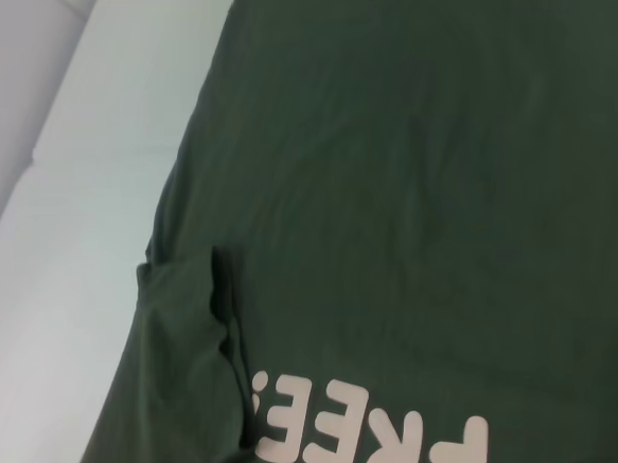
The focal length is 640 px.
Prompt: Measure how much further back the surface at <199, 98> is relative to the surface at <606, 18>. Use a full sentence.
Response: Behind the surface at <606, 18>, at a greater camera distance, sits the surface at <199, 98>, by 9.1 inches.

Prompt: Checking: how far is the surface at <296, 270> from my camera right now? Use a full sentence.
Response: Measured from the camera, the surface at <296, 270> is 17.8 inches away.

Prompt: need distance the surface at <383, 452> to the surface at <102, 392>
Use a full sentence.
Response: A straight line from the surface at <383, 452> to the surface at <102, 392> would be 10.9 inches long.

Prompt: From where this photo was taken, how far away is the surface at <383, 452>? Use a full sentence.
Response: The range from the camera to the surface at <383, 452> is 14.1 inches.

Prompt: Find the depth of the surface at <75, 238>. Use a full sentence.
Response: The z-distance from the camera to the surface at <75, 238> is 26.1 inches.

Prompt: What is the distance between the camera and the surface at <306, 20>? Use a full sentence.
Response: From the lens, the surface at <306, 20> is about 22.3 inches away.

